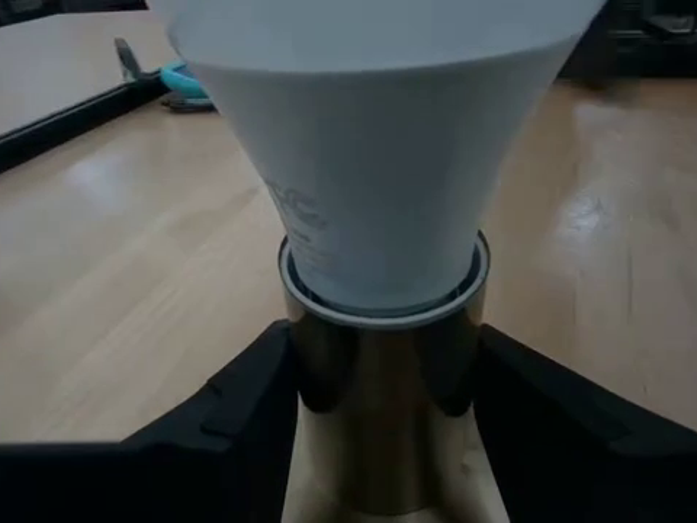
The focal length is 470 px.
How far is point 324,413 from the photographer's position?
92 millimetres

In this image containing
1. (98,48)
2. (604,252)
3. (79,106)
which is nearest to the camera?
(604,252)

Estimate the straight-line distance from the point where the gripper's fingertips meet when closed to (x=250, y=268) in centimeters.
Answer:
13.1

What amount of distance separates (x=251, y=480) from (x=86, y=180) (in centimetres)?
32.6

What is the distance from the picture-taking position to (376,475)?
98 mm

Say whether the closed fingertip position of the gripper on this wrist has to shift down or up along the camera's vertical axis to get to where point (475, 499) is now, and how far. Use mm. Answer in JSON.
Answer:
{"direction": "down", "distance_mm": 42}

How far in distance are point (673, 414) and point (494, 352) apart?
0.10 metres

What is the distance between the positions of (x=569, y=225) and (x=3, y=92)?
1.999ft

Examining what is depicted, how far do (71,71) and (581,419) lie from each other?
690 millimetres

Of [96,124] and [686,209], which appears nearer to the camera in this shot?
[686,209]

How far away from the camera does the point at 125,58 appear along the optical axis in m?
0.47

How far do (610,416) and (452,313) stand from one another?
26mm

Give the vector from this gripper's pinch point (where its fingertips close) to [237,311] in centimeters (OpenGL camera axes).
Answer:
(-5.6, -0.2, -9.2)

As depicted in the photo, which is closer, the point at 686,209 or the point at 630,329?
the point at 630,329

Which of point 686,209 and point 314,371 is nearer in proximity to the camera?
point 314,371

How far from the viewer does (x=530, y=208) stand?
0.816 ft

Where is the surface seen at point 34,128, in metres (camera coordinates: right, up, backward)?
(-0.258, 0.109, -0.380)

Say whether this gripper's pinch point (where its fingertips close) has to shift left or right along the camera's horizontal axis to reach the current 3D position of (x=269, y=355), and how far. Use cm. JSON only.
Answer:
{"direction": "left", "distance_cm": 2.3}

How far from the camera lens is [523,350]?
0.09 meters

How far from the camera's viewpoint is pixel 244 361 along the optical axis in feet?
0.28

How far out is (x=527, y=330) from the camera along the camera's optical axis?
179 mm

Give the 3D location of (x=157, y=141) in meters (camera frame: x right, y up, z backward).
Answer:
(-0.155, 0.097, -0.378)

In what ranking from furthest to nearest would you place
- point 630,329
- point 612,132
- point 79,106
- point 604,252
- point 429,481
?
point 79,106, point 612,132, point 604,252, point 630,329, point 429,481

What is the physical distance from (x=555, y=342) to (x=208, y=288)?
148mm

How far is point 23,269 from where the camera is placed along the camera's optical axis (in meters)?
0.24

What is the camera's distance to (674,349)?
6.49 inches

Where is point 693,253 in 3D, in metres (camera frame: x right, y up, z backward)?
(0.150, 0.003, -0.205)
